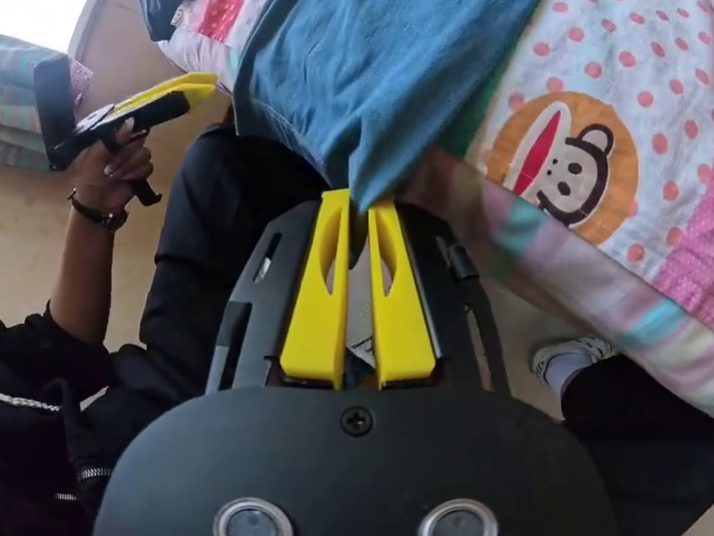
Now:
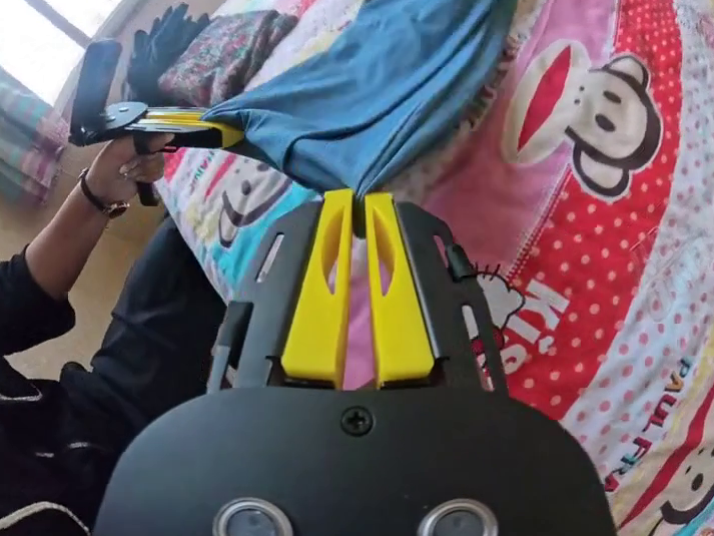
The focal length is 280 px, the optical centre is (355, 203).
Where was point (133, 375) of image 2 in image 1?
[202, 354]
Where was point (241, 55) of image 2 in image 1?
out of view
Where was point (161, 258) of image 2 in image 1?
[225, 154]
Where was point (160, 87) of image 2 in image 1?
out of view
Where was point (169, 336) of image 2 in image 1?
hidden
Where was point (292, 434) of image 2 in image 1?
on the gripper
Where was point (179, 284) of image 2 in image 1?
[261, 188]
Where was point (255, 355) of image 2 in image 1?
on the gripper
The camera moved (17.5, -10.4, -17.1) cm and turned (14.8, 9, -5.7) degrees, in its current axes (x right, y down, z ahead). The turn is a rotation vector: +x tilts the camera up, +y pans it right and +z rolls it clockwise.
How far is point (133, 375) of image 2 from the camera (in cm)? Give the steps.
Same point in image 1: (202, 354)
Lens distortion: too large to triangulate
Depth by eye ≈ 34.1 cm
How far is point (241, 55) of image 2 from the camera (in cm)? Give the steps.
Same point in image 1: out of view, so can't triangulate
Depth by eye ≈ 50.3 cm
